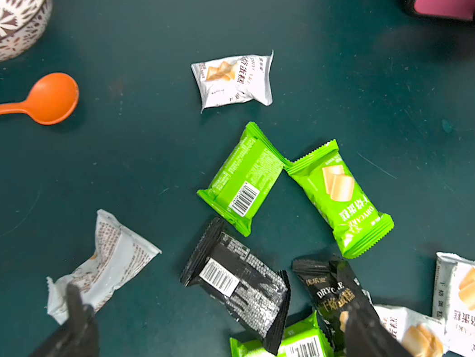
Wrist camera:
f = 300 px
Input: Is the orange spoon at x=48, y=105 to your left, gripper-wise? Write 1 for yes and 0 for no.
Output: 1
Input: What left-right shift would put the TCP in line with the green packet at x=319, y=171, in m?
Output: The left/right gap between the gripper fingers and the green packet at x=319, y=171 measures 0.084 metres to the right.
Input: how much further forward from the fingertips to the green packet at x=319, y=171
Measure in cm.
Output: The forward distance from the fingertips along the tool axis to the green packet at x=319, y=171 is 16.6 centimetres.
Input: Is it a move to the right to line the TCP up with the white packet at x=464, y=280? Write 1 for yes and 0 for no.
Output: 1
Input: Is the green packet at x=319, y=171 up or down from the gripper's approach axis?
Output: For pointing at the green packet at x=319, y=171, the required vertical shift in the gripper frame is down.
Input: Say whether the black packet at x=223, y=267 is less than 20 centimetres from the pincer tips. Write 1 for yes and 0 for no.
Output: 1
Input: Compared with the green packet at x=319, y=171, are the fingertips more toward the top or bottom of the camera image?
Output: The fingertips are nearer the bottom of the camera image than the green packet at x=319, y=171.
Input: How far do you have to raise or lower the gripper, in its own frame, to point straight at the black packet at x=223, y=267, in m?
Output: The up/down offset of the black packet at x=223, y=267 from the tool axis, in the gripper's frame, is 0.081 metres down.
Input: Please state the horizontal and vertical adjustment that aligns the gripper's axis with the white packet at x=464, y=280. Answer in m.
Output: The sideways and vertical offset from the gripper's axis to the white packet at x=464, y=280 is 0.203 metres to the right and 0.118 metres down.
